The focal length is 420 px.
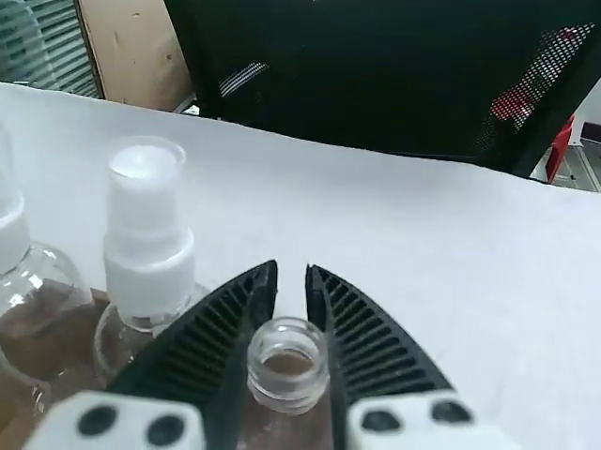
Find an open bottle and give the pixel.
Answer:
(286, 362)

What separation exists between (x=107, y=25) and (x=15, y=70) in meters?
0.239

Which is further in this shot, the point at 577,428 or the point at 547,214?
the point at 547,214

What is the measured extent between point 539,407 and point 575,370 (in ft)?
0.124

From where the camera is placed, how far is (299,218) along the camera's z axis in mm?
330

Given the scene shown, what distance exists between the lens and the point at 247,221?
0.324m

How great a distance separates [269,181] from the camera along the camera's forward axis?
36.8 centimetres

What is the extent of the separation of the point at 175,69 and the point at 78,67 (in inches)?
15.19

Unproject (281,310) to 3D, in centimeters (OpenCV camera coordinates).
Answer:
(-1.7, 5.2, 25.8)

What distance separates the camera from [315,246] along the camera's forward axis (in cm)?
30.7

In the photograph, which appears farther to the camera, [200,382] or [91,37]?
[91,37]

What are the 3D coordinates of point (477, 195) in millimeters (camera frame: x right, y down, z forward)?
(148, -26, 372)

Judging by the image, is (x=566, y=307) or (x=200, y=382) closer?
(x=200, y=382)

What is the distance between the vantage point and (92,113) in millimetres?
442

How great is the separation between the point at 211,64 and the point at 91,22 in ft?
2.061

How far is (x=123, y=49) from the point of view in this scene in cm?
108.9

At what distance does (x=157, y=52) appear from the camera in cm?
122.8

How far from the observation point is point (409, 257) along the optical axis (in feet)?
0.996
